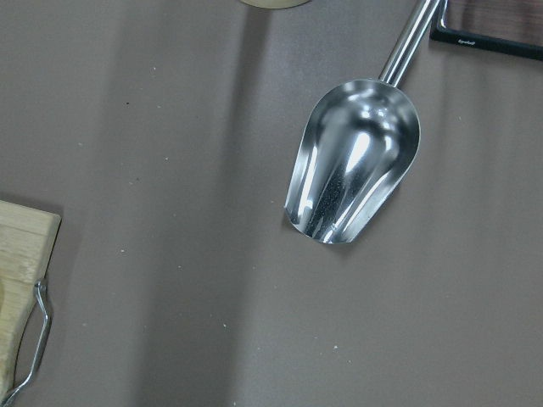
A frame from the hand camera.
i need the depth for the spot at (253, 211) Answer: approx. 37.2 cm
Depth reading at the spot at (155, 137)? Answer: approx. 38.0 cm
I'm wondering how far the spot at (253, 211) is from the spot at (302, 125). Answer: approx. 9.6 cm
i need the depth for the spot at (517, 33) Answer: approx. 38.0 cm
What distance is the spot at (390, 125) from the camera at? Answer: approx. 34.7 cm
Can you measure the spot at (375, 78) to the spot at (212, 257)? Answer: approx. 23.4 cm
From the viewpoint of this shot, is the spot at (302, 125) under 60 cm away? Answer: yep
